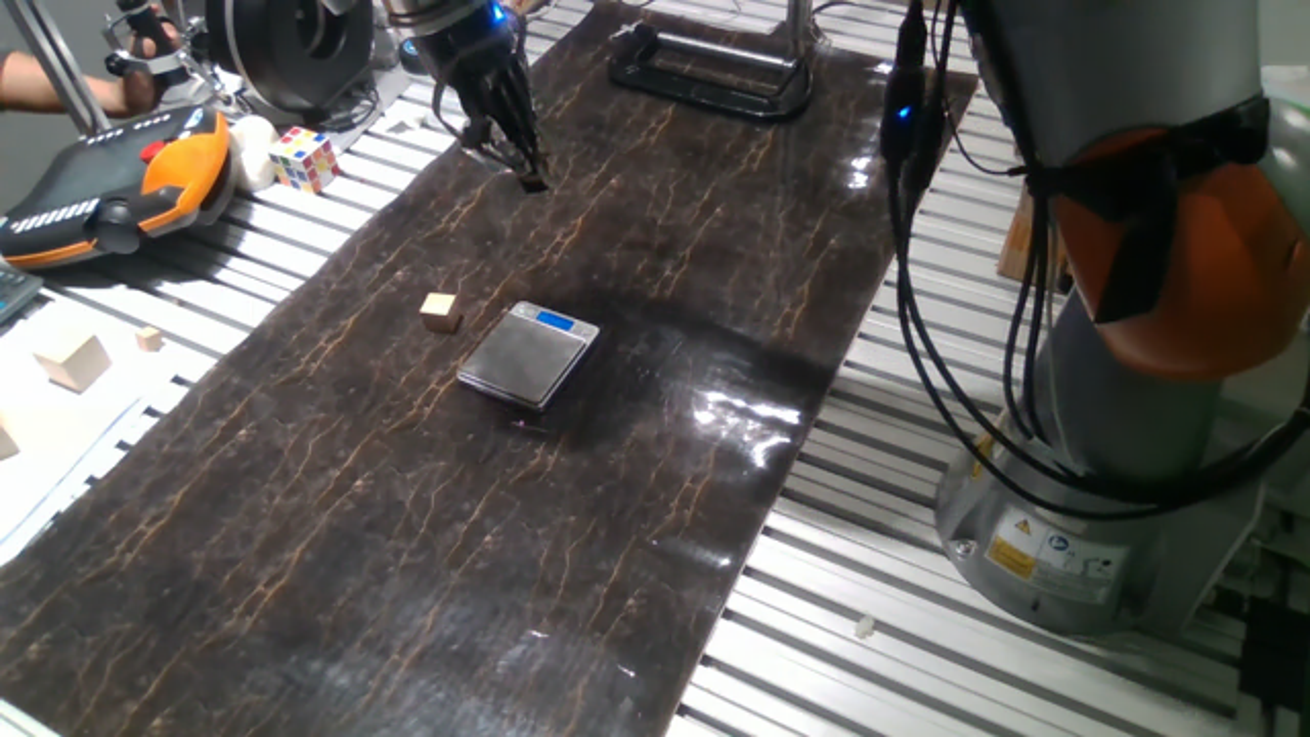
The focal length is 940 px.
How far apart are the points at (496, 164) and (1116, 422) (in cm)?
52.3
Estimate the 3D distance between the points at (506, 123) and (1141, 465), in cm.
55.4
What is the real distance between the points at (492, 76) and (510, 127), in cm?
4.3
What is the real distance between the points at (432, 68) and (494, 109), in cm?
5.7
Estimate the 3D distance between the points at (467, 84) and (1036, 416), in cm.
50.1
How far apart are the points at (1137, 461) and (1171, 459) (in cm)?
2.4
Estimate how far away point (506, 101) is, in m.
0.770
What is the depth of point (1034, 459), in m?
0.691
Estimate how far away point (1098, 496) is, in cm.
67.1
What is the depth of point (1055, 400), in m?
0.681
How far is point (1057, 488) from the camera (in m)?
0.687
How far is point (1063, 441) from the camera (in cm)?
67.3
